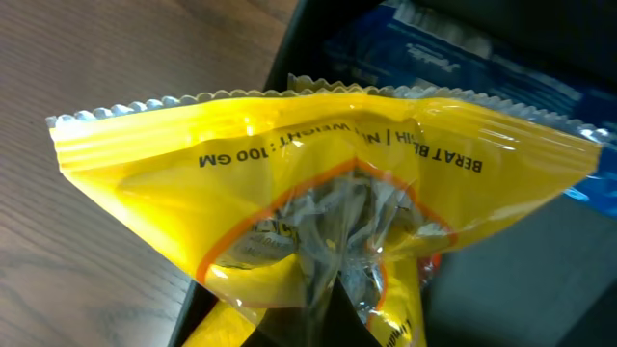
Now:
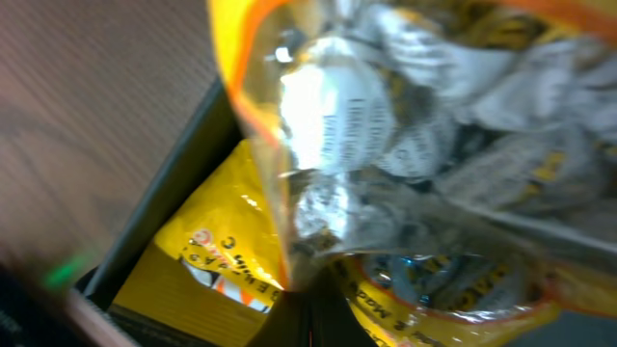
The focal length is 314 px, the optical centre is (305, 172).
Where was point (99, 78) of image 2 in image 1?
[78, 202]
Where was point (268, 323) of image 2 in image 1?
on the gripper
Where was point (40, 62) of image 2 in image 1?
[23, 204]
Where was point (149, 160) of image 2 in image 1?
[134, 257]
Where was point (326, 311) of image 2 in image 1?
on the gripper
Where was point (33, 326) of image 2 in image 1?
out of view
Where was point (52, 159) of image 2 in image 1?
[41, 286]
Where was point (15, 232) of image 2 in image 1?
out of view
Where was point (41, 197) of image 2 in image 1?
[32, 327]
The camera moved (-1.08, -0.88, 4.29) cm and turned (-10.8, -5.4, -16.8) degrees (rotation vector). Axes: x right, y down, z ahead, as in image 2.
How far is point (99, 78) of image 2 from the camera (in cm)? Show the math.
Match in image 1: (78, 202)
Lens distortion: small
With the camera's turn undone = (78, 202) rotated by (10.8, 5.4, 16.8) degrees = (126, 83)
Parallax in x = 126 - 99 = 27 px
Pixels from centre = 126 - 305 = -179 px
Depth = (focal length * move right - pixels from centre * move ahead) / parallax = (314 * (-1.08) - (-179) * 4.29) / 27 = (-339.12 - (-767.91)) / 27 = 428.79 / 27 = 15.9 cm
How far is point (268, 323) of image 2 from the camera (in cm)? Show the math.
Match in image 1: it moves with the camera, so can't triangulate
Depth: about 6.3 cm
